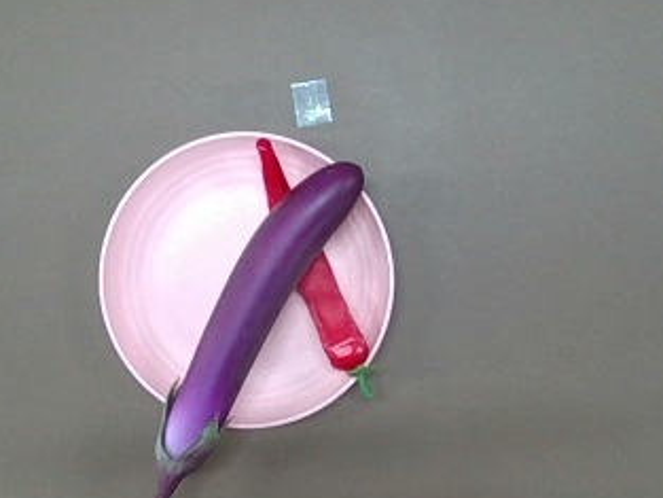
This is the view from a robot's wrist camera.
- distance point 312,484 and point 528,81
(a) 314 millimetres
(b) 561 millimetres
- (a)
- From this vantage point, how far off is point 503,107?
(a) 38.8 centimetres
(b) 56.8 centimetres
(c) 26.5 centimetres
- (b)
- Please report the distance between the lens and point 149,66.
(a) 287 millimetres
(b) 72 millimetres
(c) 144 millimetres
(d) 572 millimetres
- (d)
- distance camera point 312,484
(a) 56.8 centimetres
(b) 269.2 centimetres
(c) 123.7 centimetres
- (a)
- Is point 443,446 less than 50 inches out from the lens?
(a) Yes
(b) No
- (a)
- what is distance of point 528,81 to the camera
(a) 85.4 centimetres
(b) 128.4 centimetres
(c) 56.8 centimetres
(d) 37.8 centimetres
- (c)
